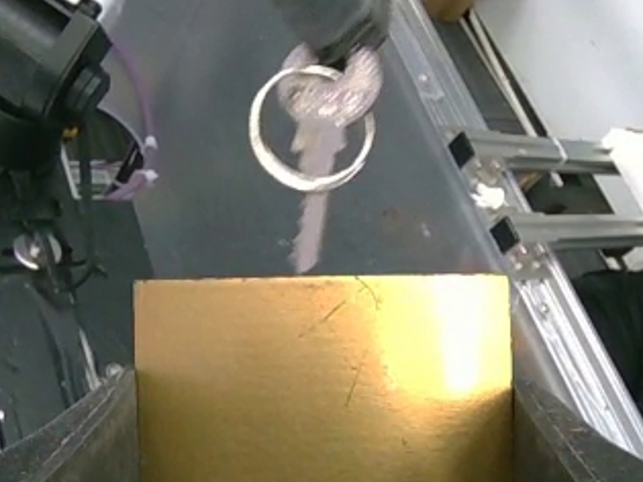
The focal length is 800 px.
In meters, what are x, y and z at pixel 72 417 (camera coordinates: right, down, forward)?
(-0.037, 0.026, 0.119)

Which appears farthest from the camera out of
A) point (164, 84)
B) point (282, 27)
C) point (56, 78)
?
point (282, 27)

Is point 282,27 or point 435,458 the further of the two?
point 282,27

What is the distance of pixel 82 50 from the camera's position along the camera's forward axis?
47.1 centimetres

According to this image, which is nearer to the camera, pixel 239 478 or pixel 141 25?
pixel 239 478

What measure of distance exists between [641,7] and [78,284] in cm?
232.7

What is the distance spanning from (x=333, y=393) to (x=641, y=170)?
0.95 metres

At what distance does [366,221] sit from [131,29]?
26.4 cm

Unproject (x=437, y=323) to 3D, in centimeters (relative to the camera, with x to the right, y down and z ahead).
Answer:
(2.0, 1.4, 13.4)

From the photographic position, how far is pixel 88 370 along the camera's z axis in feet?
1.69

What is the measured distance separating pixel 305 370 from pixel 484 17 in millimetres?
2980

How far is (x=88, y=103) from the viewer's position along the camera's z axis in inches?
19.34

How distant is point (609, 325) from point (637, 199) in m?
0.17

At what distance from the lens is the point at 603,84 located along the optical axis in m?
2.56

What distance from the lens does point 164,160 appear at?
2.134 feet

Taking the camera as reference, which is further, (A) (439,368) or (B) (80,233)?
(B) (80,233)

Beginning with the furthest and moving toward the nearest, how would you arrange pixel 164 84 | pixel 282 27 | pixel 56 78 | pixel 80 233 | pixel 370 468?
pixel 282 27
pixel 164 84
pixel 80 233
pixel 56 78
pixel 370 468

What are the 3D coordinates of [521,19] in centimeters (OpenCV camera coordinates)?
(69.7, -76.6, 279.4)

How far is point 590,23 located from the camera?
257.7 cm

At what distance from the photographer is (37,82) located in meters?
0.47

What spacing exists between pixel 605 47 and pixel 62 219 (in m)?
2.33

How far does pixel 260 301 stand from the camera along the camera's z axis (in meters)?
0.14

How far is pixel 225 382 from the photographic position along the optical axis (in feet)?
0.44
